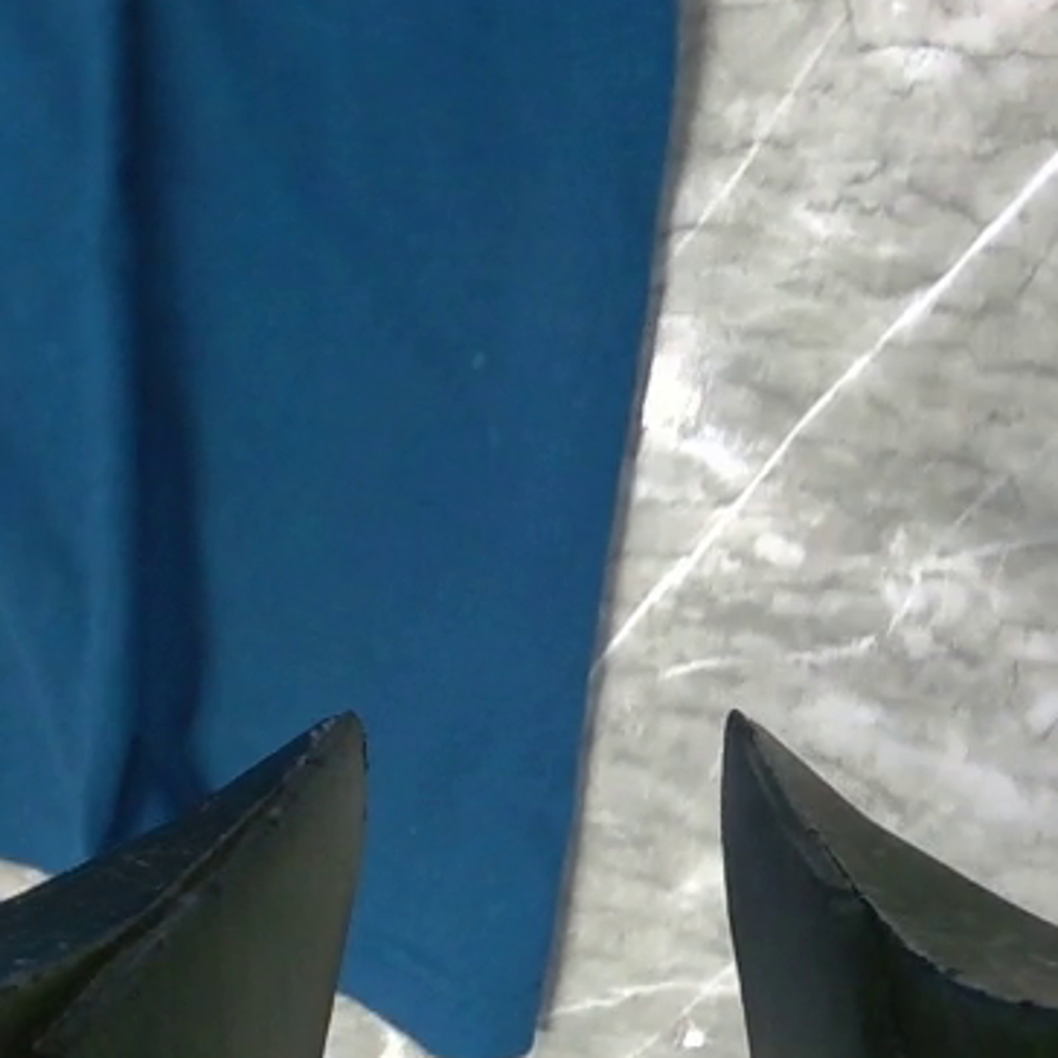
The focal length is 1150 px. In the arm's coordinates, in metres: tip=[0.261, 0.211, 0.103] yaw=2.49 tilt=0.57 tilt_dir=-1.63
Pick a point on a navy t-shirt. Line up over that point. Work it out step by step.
Navy t-shirt: pixel (268, 353)
Going straight down, the gripper lands at: (715, 519)
Error right in the image ≈ -0.097 m
Error up in the image ≈ 0.029 m
Image right, in the arm's axes = (cos(yaw), sin(yaw)) = (cos(2.49), sin(2.49)) = (-0.795, 0.606)
Image up, in the arm's axes = (-sin(yaw), cos(yaw)) = (-0.606, -0.795)
Move = error right · image right + error up · image up = -0.097 · (-0.795, 0.606) + 0.029 · (-0.606, -0.795) = (0.060, -0.082) m
New position = tip + move = (0.261, 0.211) + (0.060, -0.082) = (0.321, 0.129) m
Length of the move = √(0.060² + (-0.082)²) = 0.102 m
Already lined up (within 0.02 m)? 0.102 ≥ 0.02, so no
